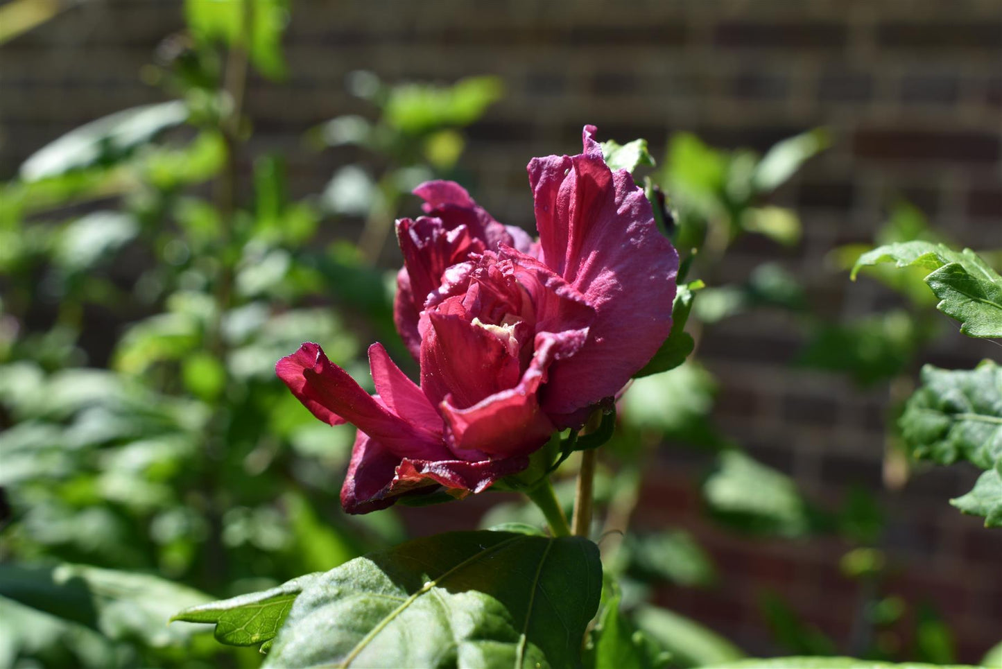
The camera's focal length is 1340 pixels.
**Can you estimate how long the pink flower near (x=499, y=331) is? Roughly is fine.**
Approximately 7 cm.

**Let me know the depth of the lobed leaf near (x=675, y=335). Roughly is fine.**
Approximately 22 cm.

